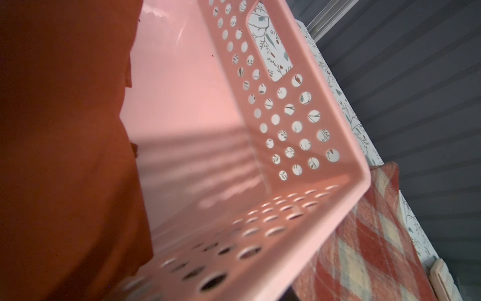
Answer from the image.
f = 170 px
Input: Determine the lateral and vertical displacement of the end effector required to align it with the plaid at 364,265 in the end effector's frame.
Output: The alignment correction needed for the plaid at 364,265 in the tool frame is 15.0 cm right and 11.8 cm down.
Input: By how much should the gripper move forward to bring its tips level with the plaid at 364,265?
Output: Measured along the approach axis, the fingertips are short of the plaid at 364,265 by 6.0 cm.
